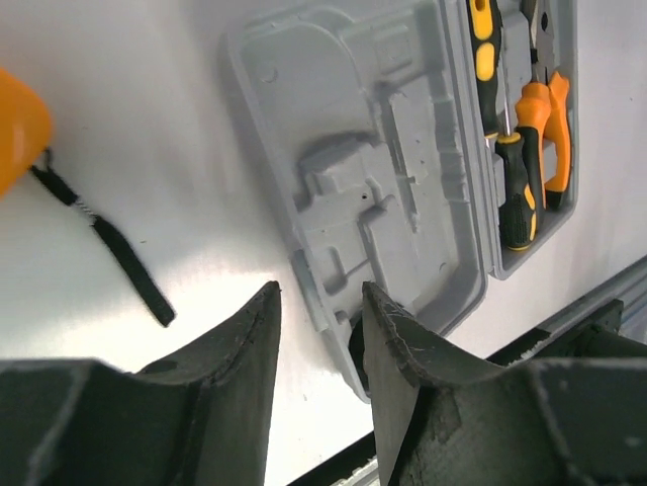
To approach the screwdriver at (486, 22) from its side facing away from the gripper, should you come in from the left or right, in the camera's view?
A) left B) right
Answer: B)
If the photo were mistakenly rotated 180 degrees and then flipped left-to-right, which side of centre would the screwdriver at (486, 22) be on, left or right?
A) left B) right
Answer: B)
